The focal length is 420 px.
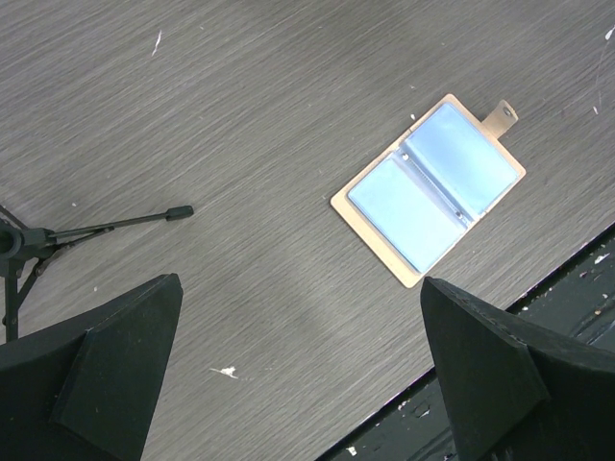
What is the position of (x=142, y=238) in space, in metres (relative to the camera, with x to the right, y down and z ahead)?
(-0.137, 0.007, 0.345)

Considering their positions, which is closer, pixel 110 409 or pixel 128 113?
pixel 110 409

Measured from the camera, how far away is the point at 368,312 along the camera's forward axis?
355 mm

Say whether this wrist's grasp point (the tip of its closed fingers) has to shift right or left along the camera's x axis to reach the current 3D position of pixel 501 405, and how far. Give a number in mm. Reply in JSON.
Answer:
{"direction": "right", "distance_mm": 45}

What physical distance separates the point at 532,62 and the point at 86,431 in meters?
0.463

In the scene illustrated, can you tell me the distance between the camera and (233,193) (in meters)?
0.357

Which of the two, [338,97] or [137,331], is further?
[338,97]

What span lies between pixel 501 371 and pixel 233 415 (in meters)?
0.290

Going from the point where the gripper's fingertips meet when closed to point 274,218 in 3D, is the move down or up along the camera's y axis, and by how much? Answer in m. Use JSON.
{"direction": "up", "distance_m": 0.029}

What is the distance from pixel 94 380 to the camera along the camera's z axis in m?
0.088

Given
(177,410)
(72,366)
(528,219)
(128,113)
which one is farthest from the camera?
(528,219)

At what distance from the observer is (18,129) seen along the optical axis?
347mm

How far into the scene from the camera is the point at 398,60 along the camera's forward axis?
0.389 m

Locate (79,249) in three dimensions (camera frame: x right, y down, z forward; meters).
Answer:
(-0.187, 0.015, 0.339)

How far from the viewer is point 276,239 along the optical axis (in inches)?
13.99

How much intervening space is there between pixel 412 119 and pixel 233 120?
16.3 centimetres

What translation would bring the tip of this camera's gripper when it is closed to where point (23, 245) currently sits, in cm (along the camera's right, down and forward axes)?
(-18.2, -0.9, 12.0)

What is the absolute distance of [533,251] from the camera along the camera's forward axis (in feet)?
1.237

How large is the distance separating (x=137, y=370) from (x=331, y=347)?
254mm

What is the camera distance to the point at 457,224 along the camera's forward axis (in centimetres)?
36.5

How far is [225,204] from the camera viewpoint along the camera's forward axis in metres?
0.355

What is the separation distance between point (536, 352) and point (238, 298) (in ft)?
0.947

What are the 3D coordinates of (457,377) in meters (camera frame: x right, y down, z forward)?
(0.042, 0.041, 0.114)

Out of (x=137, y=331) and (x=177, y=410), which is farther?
(x=177, y=410)

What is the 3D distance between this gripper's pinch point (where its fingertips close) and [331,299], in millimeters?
209

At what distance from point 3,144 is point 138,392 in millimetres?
333

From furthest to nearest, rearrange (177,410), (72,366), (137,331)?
(177,410) > (137,331) > (72,366)
